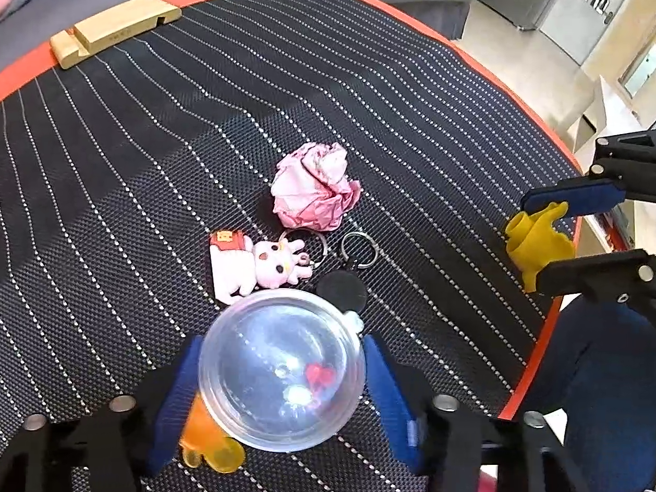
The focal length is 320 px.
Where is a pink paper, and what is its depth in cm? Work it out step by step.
Pixel: (313, 191)
Endpoints: (271, 186), (361, 188)
Size in the image = √((361 - 271)² + (188 - 186)²) = 90 px
Actual size ≈ 4.0 cm
Distance from the camera = focal length × actual size / size in the image = 320 × 4.0 / 90 = 14.2 cm
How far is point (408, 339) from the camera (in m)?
0.144
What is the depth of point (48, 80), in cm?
19.7
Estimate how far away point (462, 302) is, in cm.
15.5
